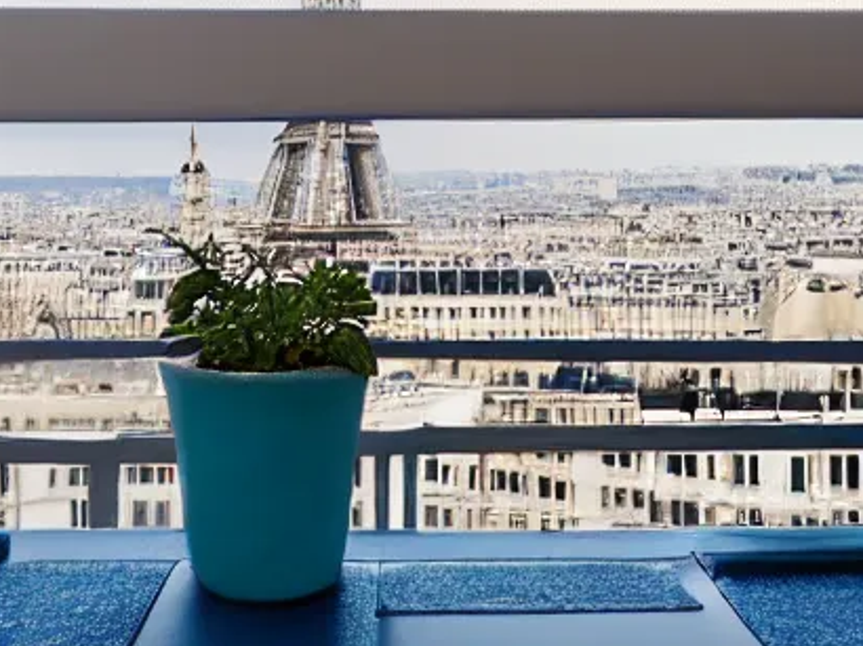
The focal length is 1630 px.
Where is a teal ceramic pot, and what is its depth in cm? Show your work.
Pixel: (266, 476)
Opposite edges: (259, 373), (272, 600)
Span in the image = sqrt((272 - 259)^2 + (600 - 373)^2) = 227 px
Real span: about 14.7 cm
Depth = focal length * real span / span in the image = 1630 * 14.7 / 227 = 105.6 cm
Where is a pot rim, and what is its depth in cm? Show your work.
Pixel: (257, 375)
Opposite edges: (161, 367), (367, 377)
Span in the image = sqrt((367 - 161)^2 + (377 - 367)^2) = 206 px
Real span: about 13.3 cm
Depth = focal length * real span / span in the image = 1630 * 13.3 / 206 = 105.2 cm
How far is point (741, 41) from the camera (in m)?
1.22
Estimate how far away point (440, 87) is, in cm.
121.2
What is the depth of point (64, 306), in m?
1.31
